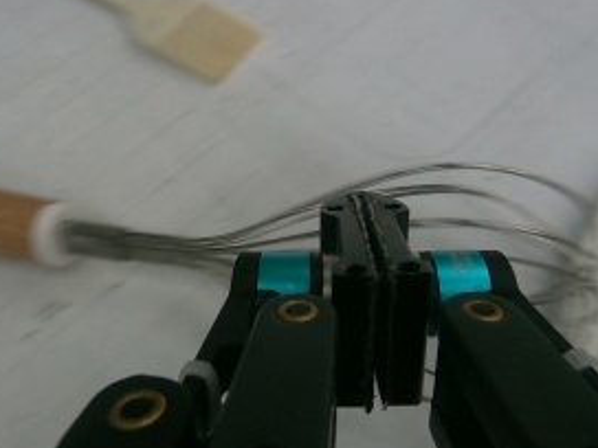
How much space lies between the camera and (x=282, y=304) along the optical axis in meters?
0.07

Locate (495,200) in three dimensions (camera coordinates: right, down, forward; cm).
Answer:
(6.7, -0.8, 16.1)

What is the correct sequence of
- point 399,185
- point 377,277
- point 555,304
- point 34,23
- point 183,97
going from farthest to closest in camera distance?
point 34,23 → point 183,97 → point 399,185 → point 555,304 → point 377,277

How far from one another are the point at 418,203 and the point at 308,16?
0.10 meters

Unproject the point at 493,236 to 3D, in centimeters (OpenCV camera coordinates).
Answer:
(6.4, 0.4, 15.5)

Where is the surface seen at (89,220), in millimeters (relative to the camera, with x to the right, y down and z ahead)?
(-72, -1, 166)

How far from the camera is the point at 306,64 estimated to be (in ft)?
0.63

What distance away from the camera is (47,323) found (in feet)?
0.50

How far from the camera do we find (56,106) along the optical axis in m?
0.19

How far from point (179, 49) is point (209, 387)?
16.7cm

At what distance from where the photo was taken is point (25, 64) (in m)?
0.20

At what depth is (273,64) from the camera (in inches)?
7.58

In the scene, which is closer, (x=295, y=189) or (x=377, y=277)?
(x=377, y=277)

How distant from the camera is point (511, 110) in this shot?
0.579 feet

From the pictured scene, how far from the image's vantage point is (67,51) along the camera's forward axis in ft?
0.66

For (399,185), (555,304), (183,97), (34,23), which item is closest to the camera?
(555,304)

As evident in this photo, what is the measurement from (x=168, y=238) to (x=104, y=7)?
0.12 m

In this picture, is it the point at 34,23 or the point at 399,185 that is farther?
the point at 34,23

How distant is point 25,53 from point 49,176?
0.07 meters

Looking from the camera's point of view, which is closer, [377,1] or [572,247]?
[572,247]

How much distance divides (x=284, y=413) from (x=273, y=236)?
109 millimetres

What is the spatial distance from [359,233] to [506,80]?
13.2 cm

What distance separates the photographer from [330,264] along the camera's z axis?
85mm
